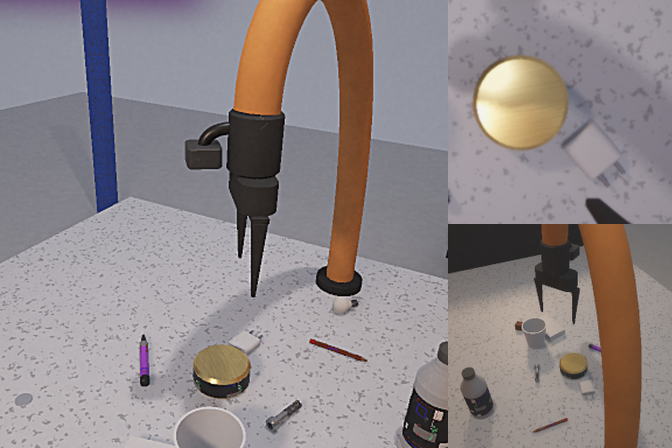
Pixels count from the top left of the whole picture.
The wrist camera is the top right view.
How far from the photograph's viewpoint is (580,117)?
36.5 cm

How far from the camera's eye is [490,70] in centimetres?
30.7

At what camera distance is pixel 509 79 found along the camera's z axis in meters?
0.310

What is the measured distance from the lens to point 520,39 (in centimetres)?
34.2
